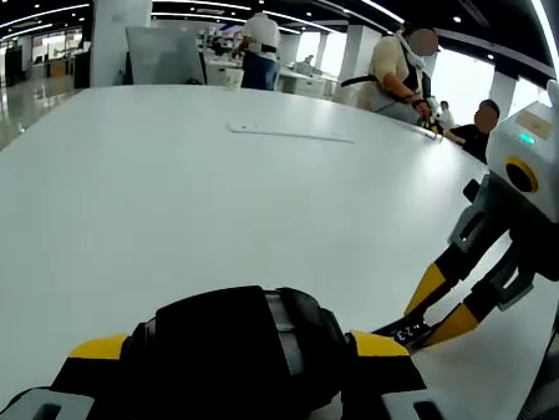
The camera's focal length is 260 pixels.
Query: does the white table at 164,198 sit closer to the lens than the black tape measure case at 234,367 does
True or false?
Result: false
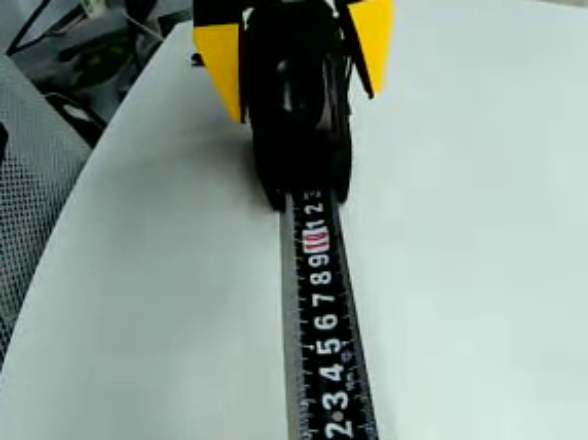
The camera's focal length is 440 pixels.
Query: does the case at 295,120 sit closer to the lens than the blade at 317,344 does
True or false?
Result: false
